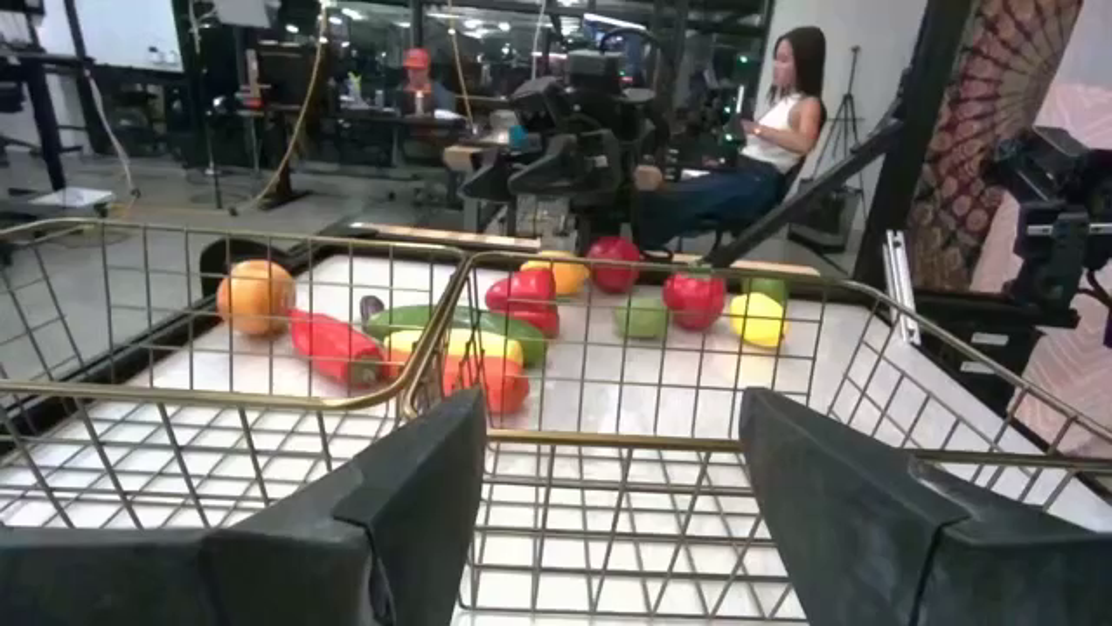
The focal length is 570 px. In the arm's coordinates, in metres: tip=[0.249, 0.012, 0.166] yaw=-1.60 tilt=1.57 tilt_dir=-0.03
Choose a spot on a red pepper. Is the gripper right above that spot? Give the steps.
Red pepper: at (341, 353)
Spot straight below the gripper: below the picture
Error right in the picture ≈ -0.175 m
Error up in the picture ≈ 0.318 m
Picture right, in the arm's axes = (cos(yaw), sin(yaw)) = (cos(-1.60), sin(-1.60)) = (-0.029, -1.000)
Picture up, in the arm's axes = (-sin(yaw), cos(yaw)) = (1.000, -0.029)
Move = error right * picture right + error up * picture up = -0.175 * (-0.029, -1.000) + 0.318 * (1.000, -0.029) = (0.323, 0.166) m
Target = tip + move = (0.249, 0.012) + (0.323, 0.166) = (0.572, 0.178) m
Length of the move = sqrt(0.323^2 + 0.166^2) = 0.363 m
Lined up (within 0.02 m)? 0.363 >= 0.02, so no
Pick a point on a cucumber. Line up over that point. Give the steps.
Cucumber: at (403, 319)
Spot straight below the gripper: below the picture
Error right in the picture ≈ -0.143 m
Error up in the picture ≈ 0.390 m
Picture right, in the arm's axes = (cos(yaw), sin(yaw)) = (cos(-1.60), sin(-1.60)) = (-0.029, -1.000)
Picture up, in the arm's axes = (-sin(yaw), cos(yaw)) = (1.000, -0.029)
Move = error right * picture right + error up * picture up = -0.143 * (-0.029, -1.000) + 0.390 * (1.000, -0.029) = (0.394, 0.132) m
Target = tip + move = (0.249, 0.012) + (0.394, 0.132) = (0.643, 0.144) m
Length of the move = sqrt(0.394^2 + 0.132^2) = 0.416 m
Lined up to begin with (within 0.02 m)? 0.416 >= 0.02, so no
